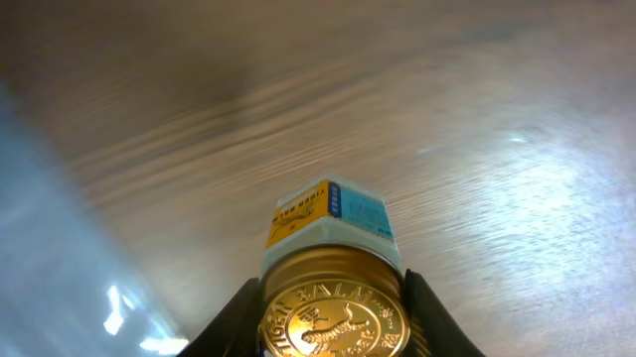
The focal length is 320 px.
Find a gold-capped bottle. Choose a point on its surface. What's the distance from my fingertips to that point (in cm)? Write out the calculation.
Where the fingertips would meet: at (314, 295), depth: about 9.5 cm
Gold-capped bottle: at (334, 315), depth: about 7.6 cm
Forward = object depth - fingertip depth = 7.6 - 9.5 = -1.9 cm
Right of the fingertips: about 0.5 cm
Down from the fingertips: about -0.2 cm
Distance = sqrt(forward^2 + right^2 + down^2) = sqrt((-1.9)^2 + 0.5^2 + (-0.2)^2) = 2.0 cm
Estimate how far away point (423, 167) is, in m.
0.211
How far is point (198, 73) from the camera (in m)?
0.199
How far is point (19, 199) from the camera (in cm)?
23.7
